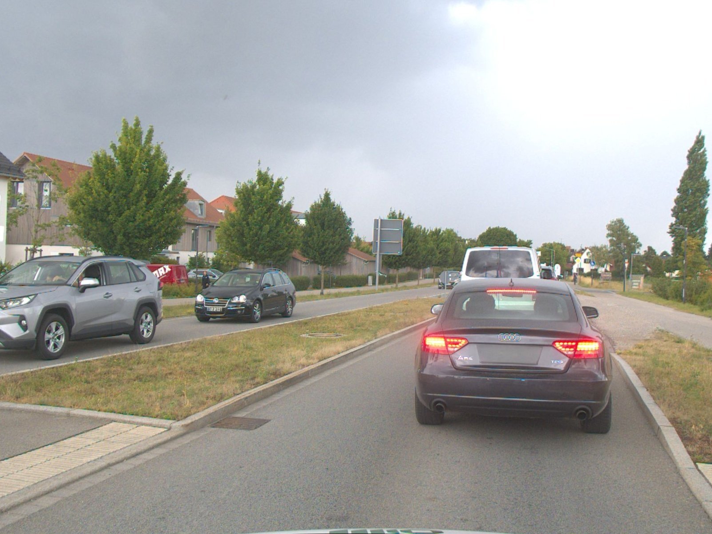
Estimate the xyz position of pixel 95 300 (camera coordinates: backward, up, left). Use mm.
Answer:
(-12461, -552, 4546)

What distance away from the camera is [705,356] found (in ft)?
41.3

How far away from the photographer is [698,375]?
391 inches

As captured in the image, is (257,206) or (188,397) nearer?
(188,397)

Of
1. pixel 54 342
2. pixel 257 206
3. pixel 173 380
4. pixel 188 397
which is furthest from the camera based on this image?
pixel 257 206

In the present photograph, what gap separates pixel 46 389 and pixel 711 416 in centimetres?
732

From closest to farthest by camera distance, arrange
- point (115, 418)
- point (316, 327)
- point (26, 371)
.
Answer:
point (115, 418) < point (26, 371) < point (316, 327)

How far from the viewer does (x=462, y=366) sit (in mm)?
6163

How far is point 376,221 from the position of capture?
200 ft

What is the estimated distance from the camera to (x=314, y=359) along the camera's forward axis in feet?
36.1

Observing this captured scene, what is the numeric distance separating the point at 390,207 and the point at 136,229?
49159 mm

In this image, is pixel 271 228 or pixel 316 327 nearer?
pixel 316 327

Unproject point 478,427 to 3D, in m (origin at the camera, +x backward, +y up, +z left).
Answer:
(-6.17, -1.31, -1.05)

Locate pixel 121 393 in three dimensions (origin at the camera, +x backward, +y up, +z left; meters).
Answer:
(-8.31, -1.40, 2.72)

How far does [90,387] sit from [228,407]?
2.04m

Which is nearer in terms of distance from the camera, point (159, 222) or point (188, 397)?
point (188, 397)

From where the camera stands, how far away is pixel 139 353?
1152 centimetres

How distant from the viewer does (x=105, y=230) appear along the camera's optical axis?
26.2 meters

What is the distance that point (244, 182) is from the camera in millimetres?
39341

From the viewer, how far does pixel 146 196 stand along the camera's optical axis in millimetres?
26392

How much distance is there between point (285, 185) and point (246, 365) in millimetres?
29573

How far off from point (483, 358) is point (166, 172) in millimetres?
22625

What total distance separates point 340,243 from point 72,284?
1485 inches
